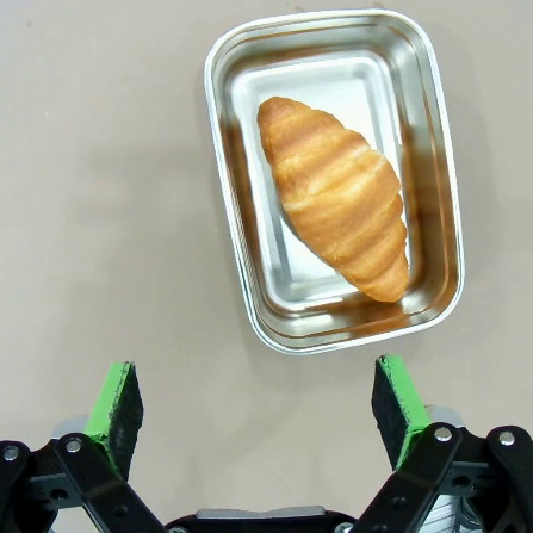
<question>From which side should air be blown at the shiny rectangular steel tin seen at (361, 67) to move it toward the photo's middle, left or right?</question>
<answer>right</answer>
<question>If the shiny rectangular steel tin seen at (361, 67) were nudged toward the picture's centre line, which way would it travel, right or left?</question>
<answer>left</answer>
